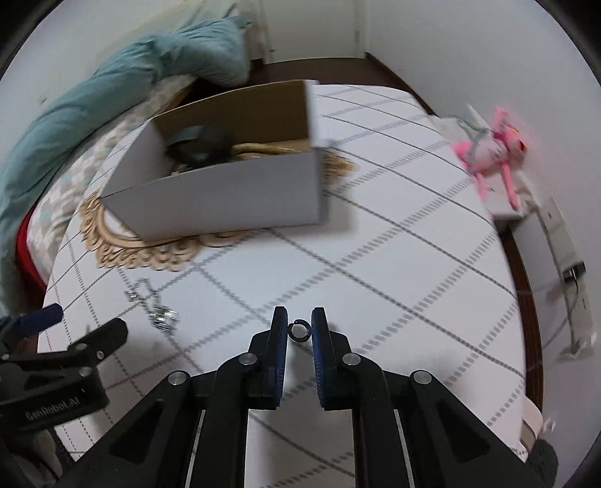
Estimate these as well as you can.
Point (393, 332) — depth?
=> 135 mm
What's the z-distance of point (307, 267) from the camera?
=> 163 mm
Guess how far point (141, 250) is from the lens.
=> 188 mm
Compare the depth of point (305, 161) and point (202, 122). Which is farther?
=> Point (202, 122)
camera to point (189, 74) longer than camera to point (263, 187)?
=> Yes
